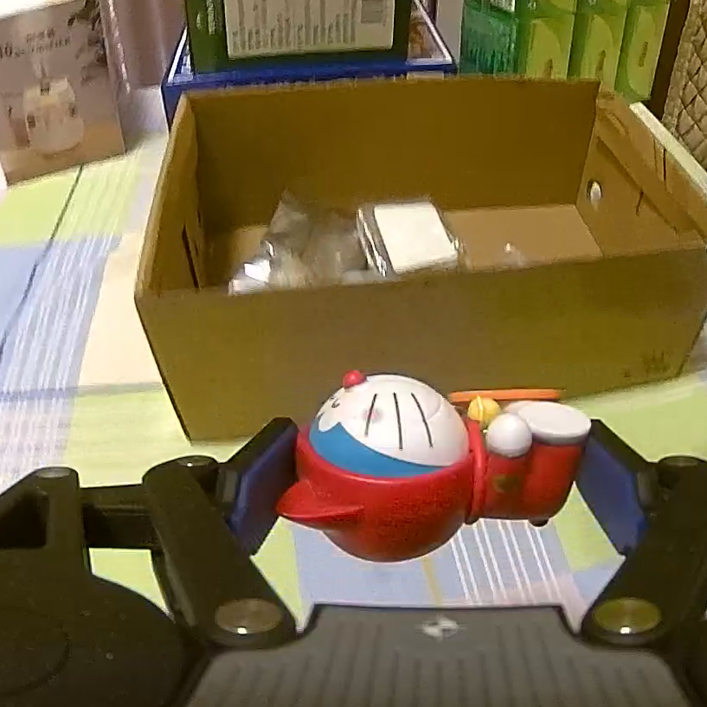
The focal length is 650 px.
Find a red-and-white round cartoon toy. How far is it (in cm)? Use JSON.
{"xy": [395, 466], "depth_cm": 12.4}
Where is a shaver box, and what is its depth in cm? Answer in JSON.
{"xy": [35, 36], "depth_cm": 46.7}
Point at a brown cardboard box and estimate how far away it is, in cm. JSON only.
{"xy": [549, 170], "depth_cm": 54.5}
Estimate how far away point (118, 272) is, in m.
0.474
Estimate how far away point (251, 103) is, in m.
0.445
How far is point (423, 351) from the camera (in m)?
0.346
